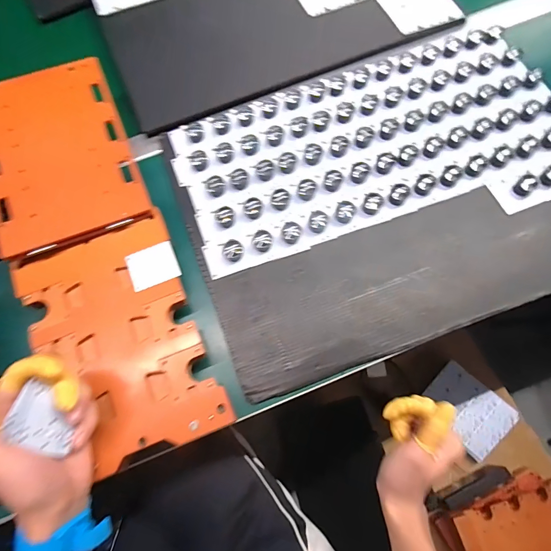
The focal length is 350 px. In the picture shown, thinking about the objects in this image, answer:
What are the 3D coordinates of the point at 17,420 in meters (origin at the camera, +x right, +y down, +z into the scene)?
(-0.195, 0.110, 0.236)

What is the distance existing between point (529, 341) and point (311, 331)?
0.990m

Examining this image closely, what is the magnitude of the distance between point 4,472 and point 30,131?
361mm

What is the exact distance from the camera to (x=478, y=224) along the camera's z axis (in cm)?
42.6

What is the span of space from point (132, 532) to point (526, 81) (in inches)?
30.59

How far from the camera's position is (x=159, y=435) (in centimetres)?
29.8

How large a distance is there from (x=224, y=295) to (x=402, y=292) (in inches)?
7.61

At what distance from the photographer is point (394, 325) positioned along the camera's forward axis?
37.6 cm

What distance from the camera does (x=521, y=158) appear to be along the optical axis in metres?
0.453

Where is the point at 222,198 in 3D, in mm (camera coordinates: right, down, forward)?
(-68, -92, 424)

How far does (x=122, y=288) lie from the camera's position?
1.151 ft

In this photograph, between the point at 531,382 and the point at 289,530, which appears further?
the point at 531,382

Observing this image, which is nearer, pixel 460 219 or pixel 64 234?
pixel 64 234

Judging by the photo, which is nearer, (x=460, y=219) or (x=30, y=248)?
(x=30, y=248)

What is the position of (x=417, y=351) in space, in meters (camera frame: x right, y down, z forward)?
(0.365, 0.203, 0.947)

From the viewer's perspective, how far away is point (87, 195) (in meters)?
0.370

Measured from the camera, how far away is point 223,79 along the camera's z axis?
0.553m

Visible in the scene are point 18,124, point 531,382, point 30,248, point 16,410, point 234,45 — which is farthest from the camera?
point 531,382

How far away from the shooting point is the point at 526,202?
17.05 inches

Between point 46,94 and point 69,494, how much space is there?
1.431 ft

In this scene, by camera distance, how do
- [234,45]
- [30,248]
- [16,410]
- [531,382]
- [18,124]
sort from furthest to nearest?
[531,382] > [234,45] > [18,124] > [30,248] > [16,410]

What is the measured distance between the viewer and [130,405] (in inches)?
12.07

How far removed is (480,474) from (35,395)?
0.894m
